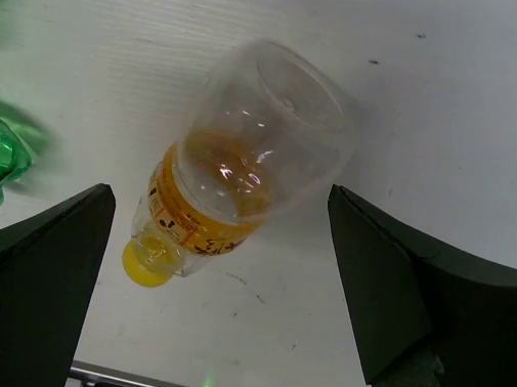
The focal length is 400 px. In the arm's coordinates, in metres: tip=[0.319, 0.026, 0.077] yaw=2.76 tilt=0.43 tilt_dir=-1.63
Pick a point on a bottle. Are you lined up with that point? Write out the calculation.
Bottle: at (265, 138)
Spot straight below the gripper: (237, 144)
Offset right in the picture ≈ 0.012 m
Offset up in the picture ≈ -0.003 m
Picture right, in the arm's axes = (cos(yaw), sin(yaw)) = (cos(2.76), sin(2.76)) = (-0.928, 0.372)
Picture up, in the arm's axes = (-sin(yaw), cos(yaw)) = (-0.372, -0.928)
Move = offset right × picture right + offset up × picture up = 0.012 × (-0.928, 0.372) + (-0.003) × (-0.372, -0.928) = (-0.010, 0.007) m
Goal = tip + move = (0.319, 0.026) + (-0.010, 0.007) = (0.309, 0.033) m
Distance to move = √((-0.010)² + 0.007²) = 0.012 m
Lined up (within 0.02 m)? 0.012 < 0.02, so yes
